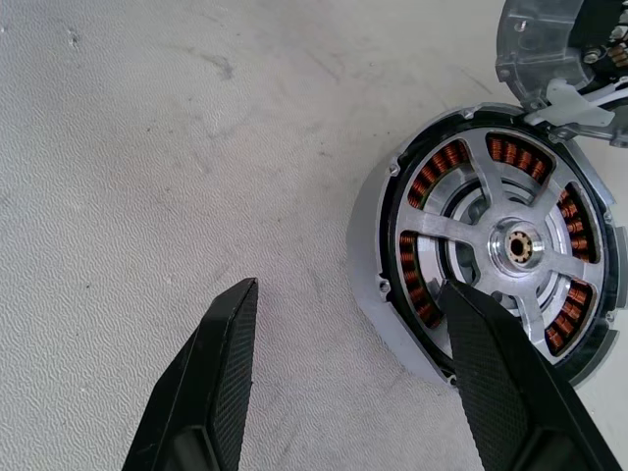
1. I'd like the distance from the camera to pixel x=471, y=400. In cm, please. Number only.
8.7
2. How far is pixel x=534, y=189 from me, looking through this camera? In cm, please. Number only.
12.7
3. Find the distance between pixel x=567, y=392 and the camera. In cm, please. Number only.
6.8
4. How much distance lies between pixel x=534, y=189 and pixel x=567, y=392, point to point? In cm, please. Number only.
7.8
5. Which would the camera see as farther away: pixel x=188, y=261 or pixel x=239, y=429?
pixel x=188, y=261
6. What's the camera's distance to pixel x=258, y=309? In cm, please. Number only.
11.9
